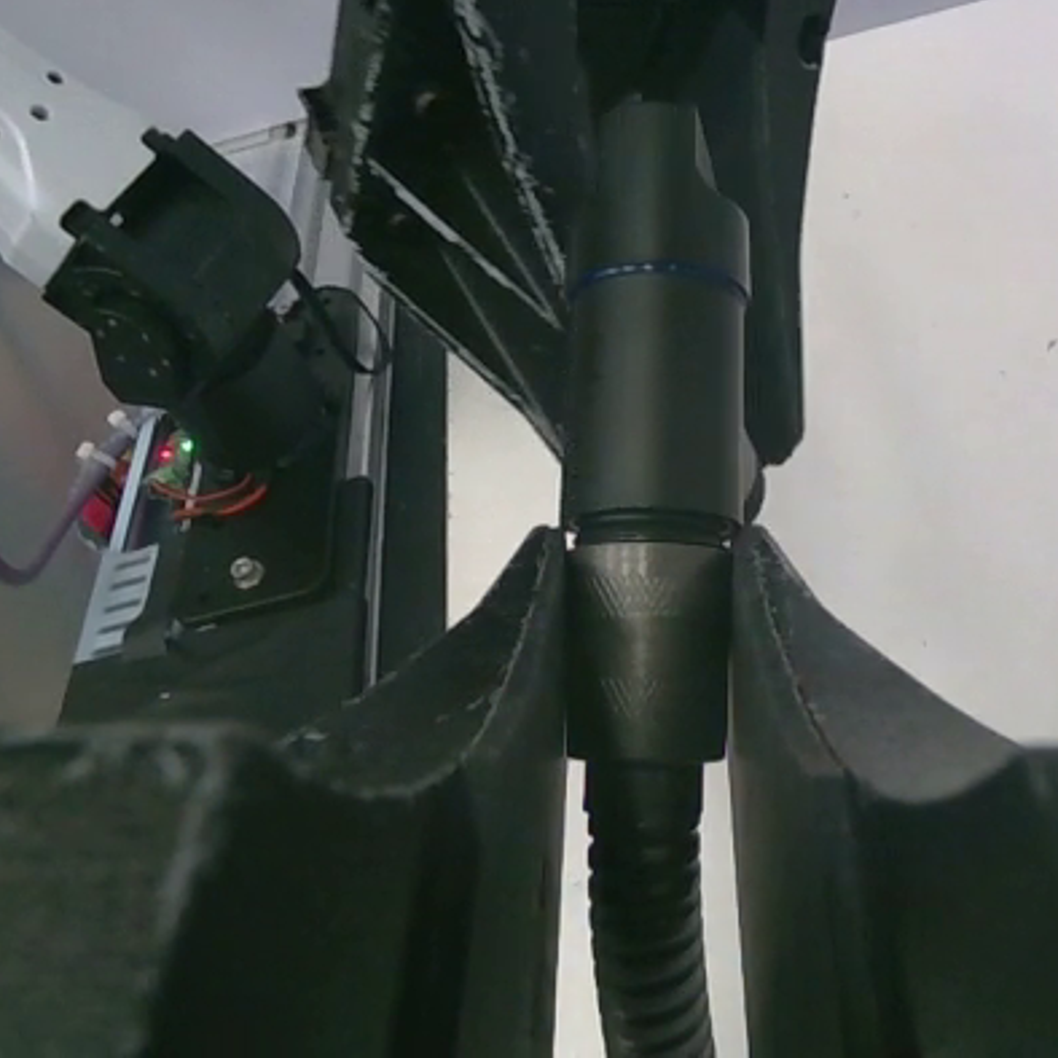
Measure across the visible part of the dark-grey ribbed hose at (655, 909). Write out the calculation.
Real size ≈ 1.3 cm
Opposite edges: (591, 912), (699, 908)
Apparent size = √((699 − 591)² + (912 − 908)²) = 108 px
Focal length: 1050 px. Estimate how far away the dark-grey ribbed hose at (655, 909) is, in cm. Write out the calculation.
Distance = focal length × real size / apparent size = 1050 × 1.3 / 108 = 12.6 cm
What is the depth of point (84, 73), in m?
0.675
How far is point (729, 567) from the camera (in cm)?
13.1
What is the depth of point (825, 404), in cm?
45.6
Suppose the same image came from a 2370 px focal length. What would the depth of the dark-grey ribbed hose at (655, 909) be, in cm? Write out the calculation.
Distance = focal length × real size / apparent size = 2370 × 1.3 / 108 = 28.5 cm
